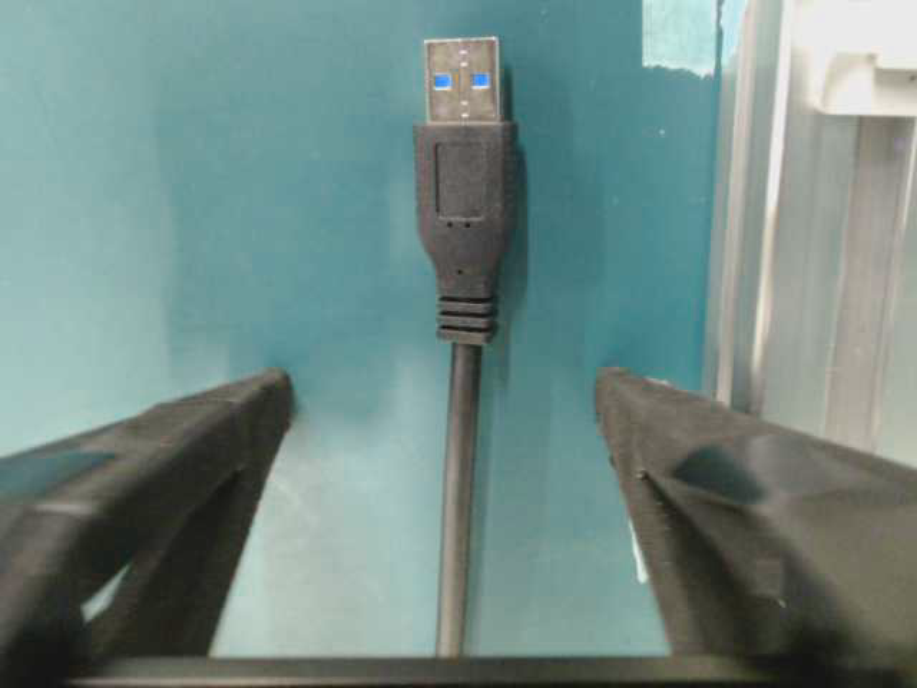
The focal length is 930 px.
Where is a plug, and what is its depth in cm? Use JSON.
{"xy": [466, 144], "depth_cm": 14.4}
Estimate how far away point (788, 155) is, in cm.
12.6
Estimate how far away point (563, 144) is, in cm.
15.1
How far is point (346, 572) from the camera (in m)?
0.18
